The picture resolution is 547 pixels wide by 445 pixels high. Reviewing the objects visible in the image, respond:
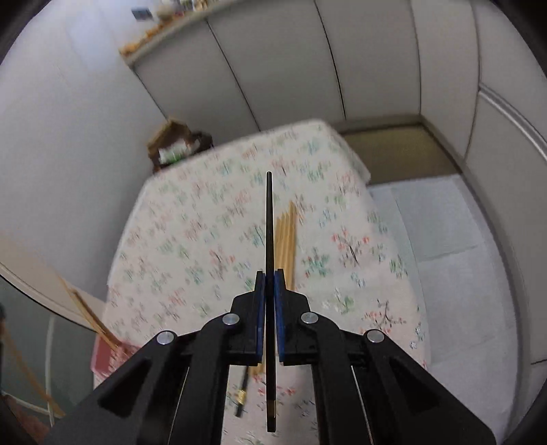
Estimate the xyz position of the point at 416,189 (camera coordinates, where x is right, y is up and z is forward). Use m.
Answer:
(0.539, 0.138, 0.624)

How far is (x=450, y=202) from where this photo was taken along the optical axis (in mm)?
540

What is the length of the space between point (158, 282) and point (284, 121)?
83.6 cm

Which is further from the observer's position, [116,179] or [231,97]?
[231,97]

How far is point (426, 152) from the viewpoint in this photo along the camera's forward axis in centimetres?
69.1

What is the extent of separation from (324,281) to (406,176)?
0.664 meters

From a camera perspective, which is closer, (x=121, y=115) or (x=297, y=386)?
(x=297, y=386)

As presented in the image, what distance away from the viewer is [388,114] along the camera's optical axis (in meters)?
0.775

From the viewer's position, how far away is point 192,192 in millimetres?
475

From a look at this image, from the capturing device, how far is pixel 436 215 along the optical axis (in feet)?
1.787

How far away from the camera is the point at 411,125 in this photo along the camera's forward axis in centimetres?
79.4

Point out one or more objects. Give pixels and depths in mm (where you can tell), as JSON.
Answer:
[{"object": "pink perforated holder", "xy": [109, 353], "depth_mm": 201}, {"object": "black chopstick", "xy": [269, 223]}, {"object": "wooden chopstick", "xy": [89, 317]}]

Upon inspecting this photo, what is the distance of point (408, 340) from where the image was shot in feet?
0.570

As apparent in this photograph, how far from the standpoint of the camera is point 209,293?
0.309 meters

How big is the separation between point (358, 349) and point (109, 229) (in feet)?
2.457

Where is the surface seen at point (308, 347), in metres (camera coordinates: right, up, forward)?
(0.015, -0.045, 0.068)

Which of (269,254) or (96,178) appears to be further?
(96,178)

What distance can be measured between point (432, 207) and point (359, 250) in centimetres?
54.2
